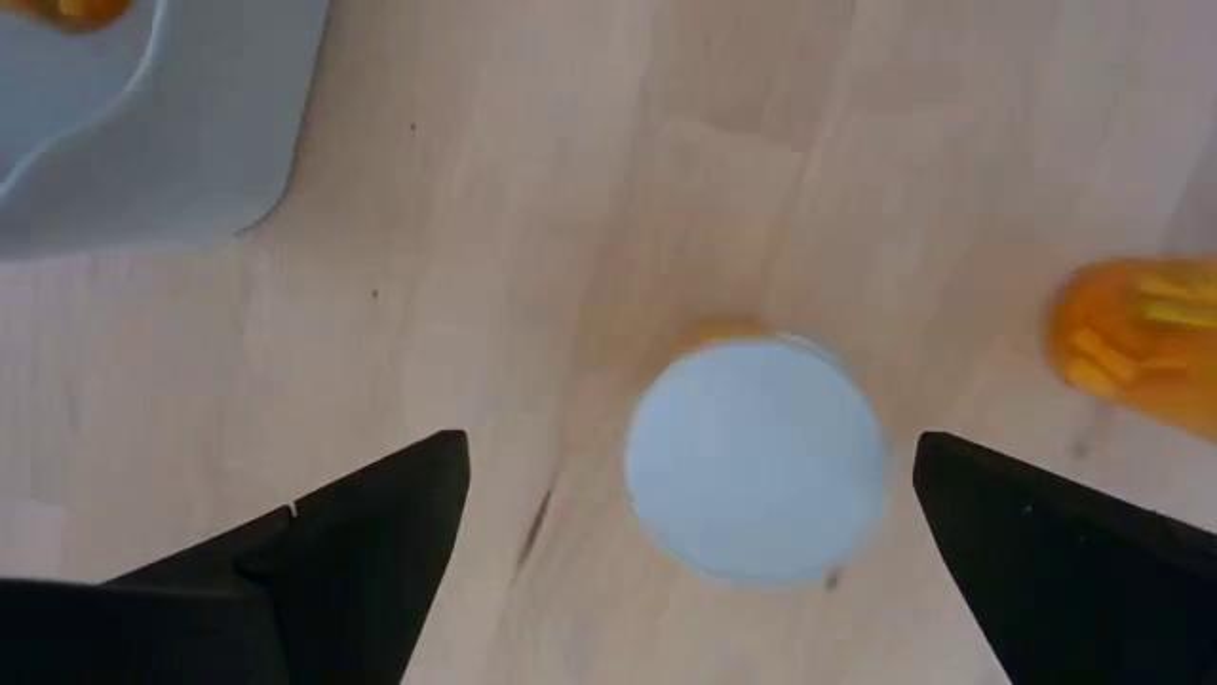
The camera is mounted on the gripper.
Q1. If you cropped inward from the left edge of this photo, which would be cut off first, the white cap seen at (753, 444) or the bottle seen at (1134, 314)?
A1. the white cap

Q2. If the bottle seen at (1134, 314) were nudged slightly to the right from the camera's view, would the bottle seen at (1134, 314) and the white cap seen at (753, 444) end up closer together or further apart?
A2. further apart

Q3. Printing this photo line by line beginning at the top, would the white cap seen at (753, 444) start printing earlier than the bottle seen at (1134, 314)?
A3. no

